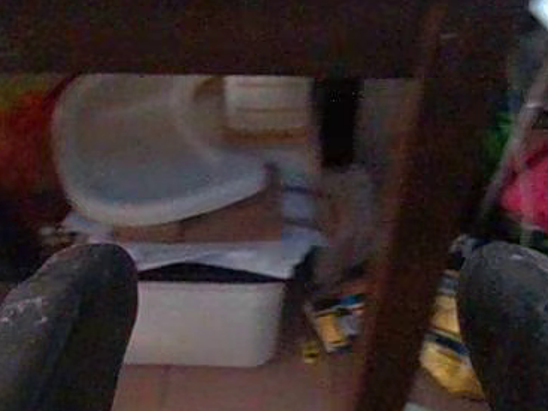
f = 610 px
camera-to-surface at [124, 172] distance	89.7 centimetres
camera-to-surface at [451, 105] distance	42.6 centimetres
camera-to-surface at [176, 398] distance	92.8 centimetres
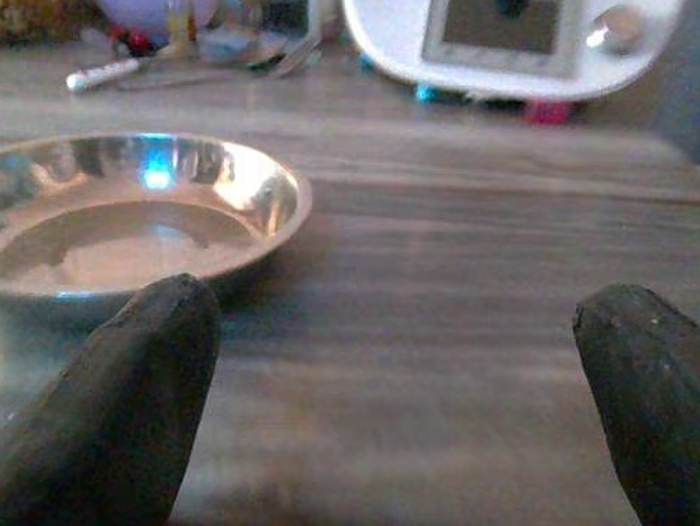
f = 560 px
camera-to-surface at [541, 112] distance	44.7 centimetres
camera-to-surface at [508, 354] distance	18.0 centimetres
camera-to-surface at [466, 80] distance	45.3 centimetres
